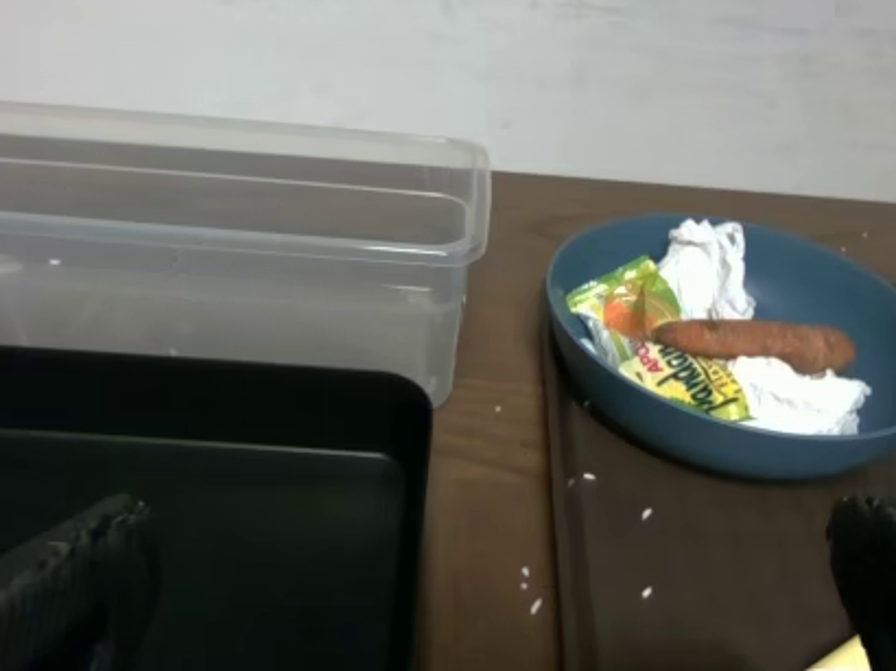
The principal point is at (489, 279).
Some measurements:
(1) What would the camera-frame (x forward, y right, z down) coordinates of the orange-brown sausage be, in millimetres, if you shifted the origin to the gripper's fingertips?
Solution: (278, 171, 4)
